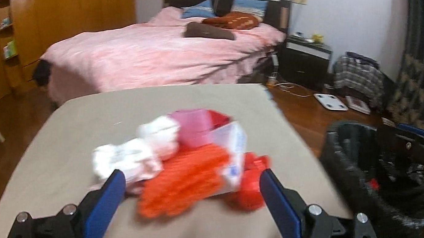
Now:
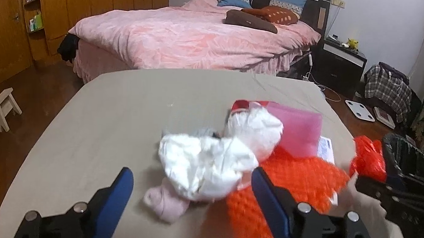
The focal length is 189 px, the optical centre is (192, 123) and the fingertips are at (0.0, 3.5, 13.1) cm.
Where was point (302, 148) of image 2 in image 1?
[196, 139]
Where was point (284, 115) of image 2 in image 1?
[183, 116]
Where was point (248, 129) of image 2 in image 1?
[147, 134]
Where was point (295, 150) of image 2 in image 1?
[192, 142]
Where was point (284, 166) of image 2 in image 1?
[185, 156]
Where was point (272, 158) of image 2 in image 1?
[179, 151]
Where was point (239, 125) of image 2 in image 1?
[142, 132]
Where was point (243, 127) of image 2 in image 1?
[144, 133]
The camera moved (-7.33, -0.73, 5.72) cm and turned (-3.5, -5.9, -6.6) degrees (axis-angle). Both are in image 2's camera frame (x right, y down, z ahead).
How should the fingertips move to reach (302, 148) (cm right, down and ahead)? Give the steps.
Match in image 1: (196, 139)
Lens distortion: too large to triangulate
Estimated depth ≈ 14.9 cm
Right of the camera ≈ 9.9 cm
Down from the camera ≈ 2.3 cm
From the fingertips = (right, down, depth) − fingertips = (9.9, 2.3, 14.9) − (0.0, 3.5, 13.1) = (9.9, -1.2, 1.8) cm
Between the fingers? no
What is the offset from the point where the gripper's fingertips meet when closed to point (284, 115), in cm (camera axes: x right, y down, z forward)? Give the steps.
Match in image 1: (183, 116)
Lens distortion: too large to triangulate
Estimated depth ≈ 15.6 cm
Right of the camera ≈ 8.3 cm
Down from the camera ≈ -0.7 cm
From the fingertips = (right, down, depth) − fingertips = (8.3, -0.7, 15.6) − (0.0, 3.5, 13.1) = (8.3, -4.2, 2.5) cm
Between the fingers? no
